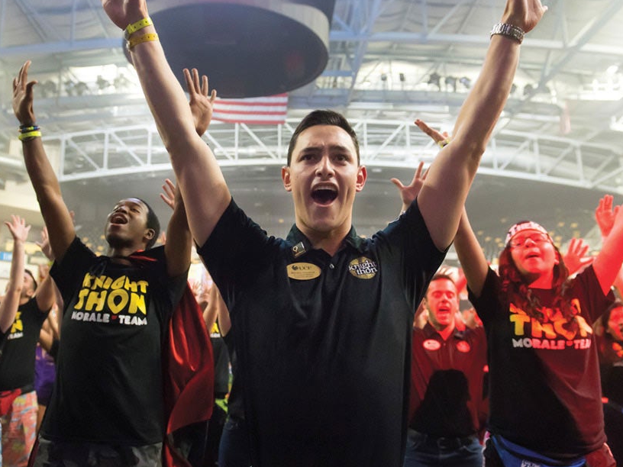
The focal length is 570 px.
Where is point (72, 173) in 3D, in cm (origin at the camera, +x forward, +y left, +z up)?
(1433, 598, 150)

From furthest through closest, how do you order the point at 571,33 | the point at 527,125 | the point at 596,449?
the point at 527,125 → the point at 571,33 → the point at 596,449

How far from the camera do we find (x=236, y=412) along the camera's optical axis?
284cm

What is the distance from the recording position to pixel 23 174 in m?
13.6

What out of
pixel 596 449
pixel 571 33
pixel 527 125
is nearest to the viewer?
pixel 596 449

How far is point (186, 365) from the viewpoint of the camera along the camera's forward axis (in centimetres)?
220

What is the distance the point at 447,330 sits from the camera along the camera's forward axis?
131 inches

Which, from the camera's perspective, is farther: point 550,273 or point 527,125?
point 527,125

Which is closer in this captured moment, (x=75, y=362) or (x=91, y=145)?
(x=75, y=362)

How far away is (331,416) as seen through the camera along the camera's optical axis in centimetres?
112

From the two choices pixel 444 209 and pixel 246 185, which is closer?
pixel 444 209

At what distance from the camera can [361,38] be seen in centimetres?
775

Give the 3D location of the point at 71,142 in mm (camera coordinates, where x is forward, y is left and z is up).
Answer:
(12613, 5284, 2011)

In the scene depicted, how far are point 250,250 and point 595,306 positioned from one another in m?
1.62

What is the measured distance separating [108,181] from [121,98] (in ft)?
17.8

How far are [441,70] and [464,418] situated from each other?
28.9 feet

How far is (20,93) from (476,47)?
899 cm

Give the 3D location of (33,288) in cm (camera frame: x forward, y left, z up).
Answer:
(469, 227, -44)

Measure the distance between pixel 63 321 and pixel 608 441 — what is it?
10.5ft

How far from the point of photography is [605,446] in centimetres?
205

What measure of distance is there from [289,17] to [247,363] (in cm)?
317

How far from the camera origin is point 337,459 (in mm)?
1110

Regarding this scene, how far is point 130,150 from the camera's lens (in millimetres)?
12703
